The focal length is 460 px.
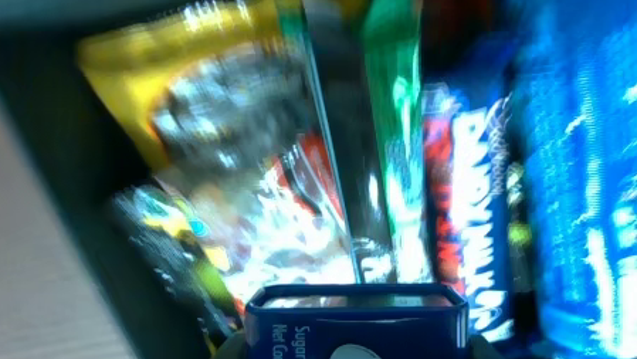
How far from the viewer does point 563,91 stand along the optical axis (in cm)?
13.4

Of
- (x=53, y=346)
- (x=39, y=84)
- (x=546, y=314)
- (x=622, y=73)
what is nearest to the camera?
(x=622, y=73)

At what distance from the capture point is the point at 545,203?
0.15m

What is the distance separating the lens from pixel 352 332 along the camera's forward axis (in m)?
0.07

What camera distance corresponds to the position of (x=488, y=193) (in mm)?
153

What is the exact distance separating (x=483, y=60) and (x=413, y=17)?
2.9cm

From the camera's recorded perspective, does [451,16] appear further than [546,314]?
No

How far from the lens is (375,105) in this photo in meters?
0.13

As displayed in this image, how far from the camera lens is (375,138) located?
130 mm

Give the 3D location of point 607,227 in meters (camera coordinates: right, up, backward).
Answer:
(0.097, -0.016, -0.146)

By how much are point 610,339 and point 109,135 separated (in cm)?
20.2

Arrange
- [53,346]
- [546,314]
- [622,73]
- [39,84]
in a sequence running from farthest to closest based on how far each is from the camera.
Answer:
[53,346] → [546,314] → [39,84] → [622,73]

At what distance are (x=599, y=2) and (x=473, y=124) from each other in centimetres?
4.8

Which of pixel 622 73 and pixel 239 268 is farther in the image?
pixel 239 268

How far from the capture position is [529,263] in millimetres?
171

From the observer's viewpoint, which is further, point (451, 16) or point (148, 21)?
point (148, 21)

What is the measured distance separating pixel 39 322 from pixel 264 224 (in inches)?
6.30

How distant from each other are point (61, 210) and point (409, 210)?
105mm

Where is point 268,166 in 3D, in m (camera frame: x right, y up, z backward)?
(-0.016, 0.004, -0.150)

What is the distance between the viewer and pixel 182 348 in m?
0.19

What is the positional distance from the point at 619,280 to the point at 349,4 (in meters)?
0.14

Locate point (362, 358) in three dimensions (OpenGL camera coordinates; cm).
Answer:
(0.7, -2.9, -7.3)

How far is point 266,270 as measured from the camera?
0.17 meters
